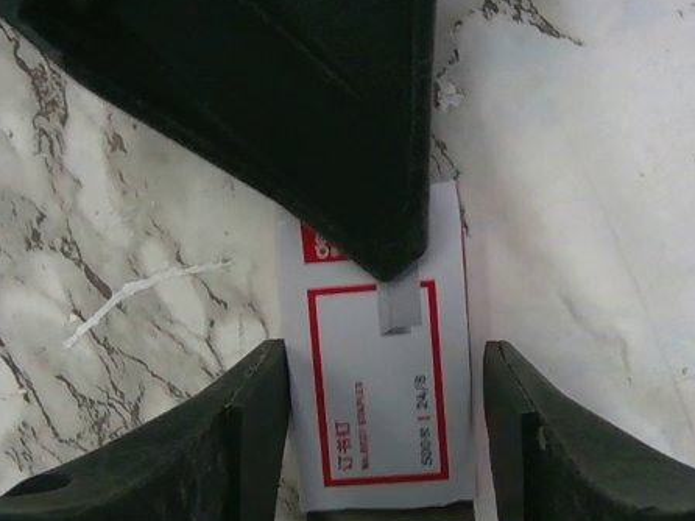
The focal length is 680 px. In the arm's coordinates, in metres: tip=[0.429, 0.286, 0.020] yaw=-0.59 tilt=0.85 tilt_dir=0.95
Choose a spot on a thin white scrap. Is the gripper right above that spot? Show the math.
Thin white scrap: pixel (127, 289)
Where the gripper would land: (390, 353)
Offset right in the image ≈ -0.059 m
Offset up in the image ≈ 0.015 m
Image right, in the arm's axes = (cos(yaw), sin(yaw)) = (cos(-0.59), sin(-0.59)) = (0.831, -0.556)
Image up, in the arm's axes = (-sin(yaw), cos(yaw)) = (0.556, 0.831)
Move = offset right × image right + offset up × image up = -0.059 × (0.831, -0.556) + 0.015 × (0.556, 0.831) = (-0.041, 0.045) m
Goal = tip + move = (0.429, 0.286) + (-0.041, 0.045) = (0.388, 0.331) m
Length of the move = √((-0.041)² + 0.045²) = 0.061 m
Lined up (within 0.02 m)? 0.061 ≥ 0.02, so no
